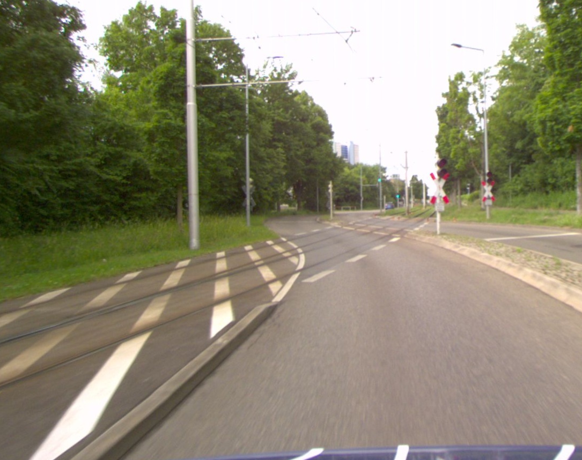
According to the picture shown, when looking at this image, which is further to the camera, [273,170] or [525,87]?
[273,170]

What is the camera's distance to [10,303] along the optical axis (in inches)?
391

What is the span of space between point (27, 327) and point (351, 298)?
4.66 metres

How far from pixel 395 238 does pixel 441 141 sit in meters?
23.9

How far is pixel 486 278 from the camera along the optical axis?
886 cm

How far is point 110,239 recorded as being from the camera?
1909 centimetres

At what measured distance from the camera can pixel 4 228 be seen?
20493 mm

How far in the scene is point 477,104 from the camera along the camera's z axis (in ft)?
99.7

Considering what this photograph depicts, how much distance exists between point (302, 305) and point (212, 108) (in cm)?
1564

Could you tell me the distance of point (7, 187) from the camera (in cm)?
2052

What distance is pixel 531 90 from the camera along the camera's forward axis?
32.9m

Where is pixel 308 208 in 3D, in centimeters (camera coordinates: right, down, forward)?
(289, -275, 6388)

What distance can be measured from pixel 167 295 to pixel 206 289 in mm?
744

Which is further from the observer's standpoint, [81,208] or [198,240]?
[81,208]

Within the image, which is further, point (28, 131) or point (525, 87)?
point (525, 87)

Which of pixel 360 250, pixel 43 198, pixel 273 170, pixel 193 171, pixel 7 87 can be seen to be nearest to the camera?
pixel 7 87

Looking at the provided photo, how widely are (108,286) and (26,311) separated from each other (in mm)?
2371

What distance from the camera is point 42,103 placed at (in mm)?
13359

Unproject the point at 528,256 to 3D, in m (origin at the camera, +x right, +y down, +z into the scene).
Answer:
(5.59, 0.65, 10.58)

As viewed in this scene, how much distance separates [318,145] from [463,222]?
43.3 m

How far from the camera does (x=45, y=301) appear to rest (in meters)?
10.3

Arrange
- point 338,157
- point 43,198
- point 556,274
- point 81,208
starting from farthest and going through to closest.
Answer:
point 338,157 > point 81,208 > point 43,198 > point 556,274

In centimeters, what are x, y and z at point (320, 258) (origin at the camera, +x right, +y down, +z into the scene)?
(102, 83, 1469)
